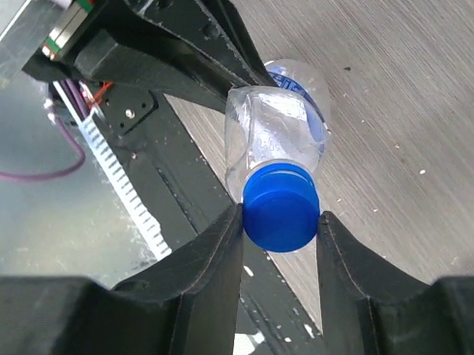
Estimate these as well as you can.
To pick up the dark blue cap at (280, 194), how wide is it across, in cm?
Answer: To grasp the dark blue cap at (280, 194), the gripper must open about 2.7 cm.
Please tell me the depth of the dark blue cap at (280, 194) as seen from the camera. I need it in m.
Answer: From where the picture was taken, the dark blue cap at (280, 194) is about 0.135 m away.
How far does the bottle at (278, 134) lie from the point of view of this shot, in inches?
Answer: Looking through the camera, the bottle at (278, 134) is about 7.0 in away.
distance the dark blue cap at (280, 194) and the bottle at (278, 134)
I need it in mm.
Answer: Straight-line distance, the dark blue cap at (280, 194) to the bottle at (278, 134): 48 mm.
